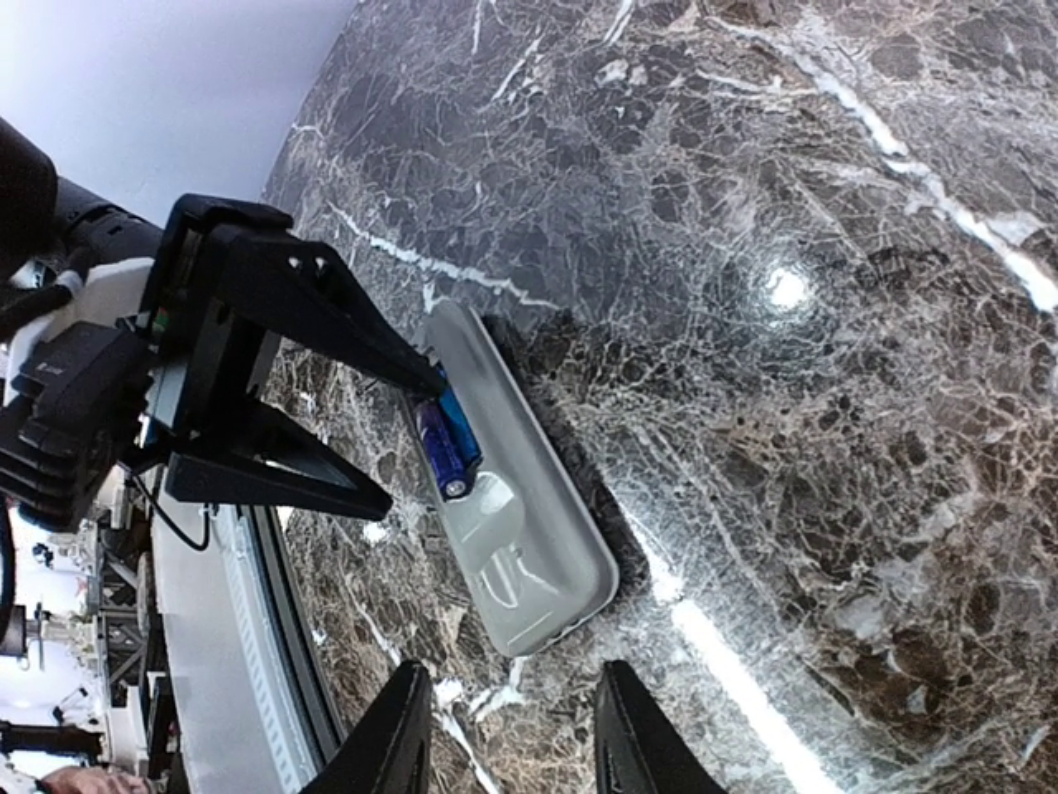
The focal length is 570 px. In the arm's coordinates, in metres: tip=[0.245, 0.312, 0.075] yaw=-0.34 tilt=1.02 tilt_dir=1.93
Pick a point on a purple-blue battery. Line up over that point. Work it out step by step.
Purple-blue battery: pixel (450, 472)
Where the gripper would land: (692, 637)
Error right in the image ≈ -0.076 m
Error up in the image ≈ 0.052 m
Image right, in the arm's axes = (cos(yaw), sin(yaw)) = (cos(-0.34), sin(-0.34)) = (0.943, -0.333)
Image up, in the arm's axes = (-sin(yaw), cos(yaw)) = (0.333, 0.943)
Move = error right × image right + error up × image up = -0.076 × (0.943, -0.333) + 0.052 × (0.333, 0.943) = (-0.054, 0.074) m
Goal = tip + move = (0.245, 0.312) + (-0.054, 0.074) = (0.191, 0.386) m
Distance to move = √((-0.054)² + 0.074²) = 0.092 m
Lined up before moving (within 0.02 m)? 0.092 ≥ 0.02, so no
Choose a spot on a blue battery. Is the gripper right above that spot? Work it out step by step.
Blue battery: pixel (460, 430)
Where the gripper would land: (692, 637)
Error right in the image ≈ -0.073 m
Error up in the image ≈ 0.066 m
Image right, in the arm's axes = (cos(yaw), sin(yaw)) = (cos(-0.34), sin(-0.34)) = (0.943, -0.333)
Image up, in the arm's axes = (-sin(yaw), cos(yaw)) = (0.333, 0.943)
Move = error right × image right + error up × image up = -0.073 × (0.943, -0.333) + 0.066 × (0.333, 0.943) = (-0.047, 0.087) m
Goal = tip + move = (0.245, 0.312) + (-0.047, 0.087) = (0.198, 0.399) m
Distance to move = √((-0.047)² + 0.087²) = 0.099 m
Lined up (within 0.02 m)? 0.099 ≥ 0.02, so no
